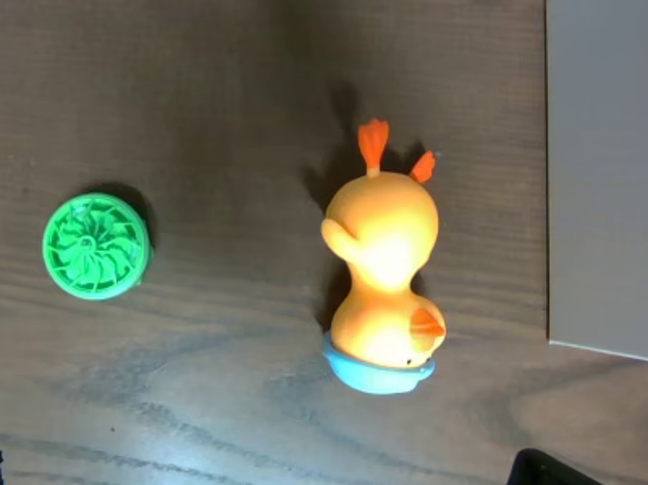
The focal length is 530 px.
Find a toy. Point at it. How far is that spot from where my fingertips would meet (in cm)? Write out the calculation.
Where the fingertips would meet: at (243, 478), depth ≈ 9.5 cm
Toy: at (385, 337), depth ≈ 23.3 cm
Forward = object depth − fingertip depth = 23.3 − 9.5 = 13.8 cm
Right of the fingertips ≈ 6.1 cm
Down from the fingertips ≈ -1.4 cm
Straight-line distance = √(forward² + right² + down²) = √(13.8² + 6.1² + (-1.4)²) = 15.2 cm
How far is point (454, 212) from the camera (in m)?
0.282
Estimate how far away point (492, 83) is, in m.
0.282
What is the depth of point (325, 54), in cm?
28.1
